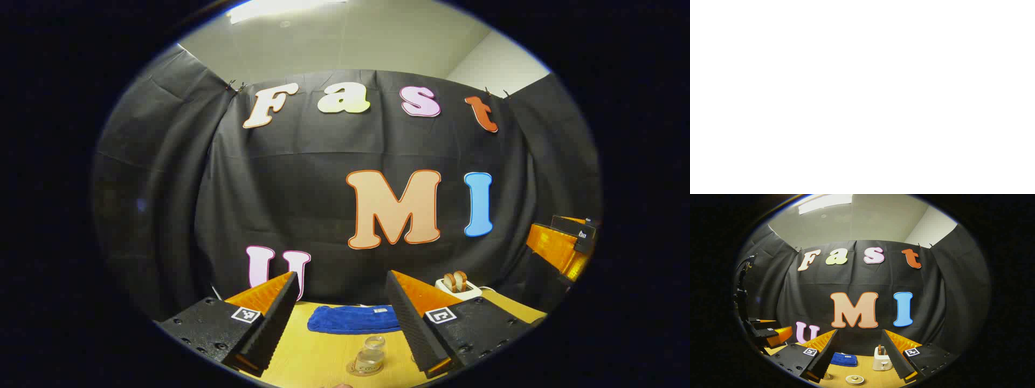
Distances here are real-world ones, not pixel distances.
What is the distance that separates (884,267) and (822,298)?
0.619m

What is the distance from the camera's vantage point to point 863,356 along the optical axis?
57.1 centimetres

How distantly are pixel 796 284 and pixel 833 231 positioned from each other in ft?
6.430

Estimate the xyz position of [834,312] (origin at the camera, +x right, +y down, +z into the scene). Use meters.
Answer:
(-0.227, 0.174, 0.660)

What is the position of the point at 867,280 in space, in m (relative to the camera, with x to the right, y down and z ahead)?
(0.037, -0.121, 0.696)

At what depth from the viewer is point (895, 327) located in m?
0.583

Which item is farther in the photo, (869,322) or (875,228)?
(875,228)

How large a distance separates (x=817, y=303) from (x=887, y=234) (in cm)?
266.0

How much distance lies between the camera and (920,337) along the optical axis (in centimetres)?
49.7

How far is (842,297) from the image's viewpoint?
67.0 cm

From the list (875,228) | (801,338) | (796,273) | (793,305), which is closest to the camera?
(801,338)

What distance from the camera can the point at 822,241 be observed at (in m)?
1.886

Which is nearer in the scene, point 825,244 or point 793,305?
point 793,305

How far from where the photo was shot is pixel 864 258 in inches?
30.35

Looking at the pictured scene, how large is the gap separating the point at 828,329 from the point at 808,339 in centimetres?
29.4

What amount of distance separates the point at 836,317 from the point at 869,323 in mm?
273

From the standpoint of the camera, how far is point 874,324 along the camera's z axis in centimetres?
61.3

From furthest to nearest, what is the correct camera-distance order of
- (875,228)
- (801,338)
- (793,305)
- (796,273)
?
1. (875,228)
2. (796,273)
3. (793,305)
4. (801,338)

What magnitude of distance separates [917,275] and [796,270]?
130.7cm

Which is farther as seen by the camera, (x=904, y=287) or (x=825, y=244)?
(x=825, y=244)

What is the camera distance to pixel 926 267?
0.657 meters

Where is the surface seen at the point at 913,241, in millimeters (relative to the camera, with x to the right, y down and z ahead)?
(1286, -1473, 1508)

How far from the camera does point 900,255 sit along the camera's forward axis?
29.05 inches
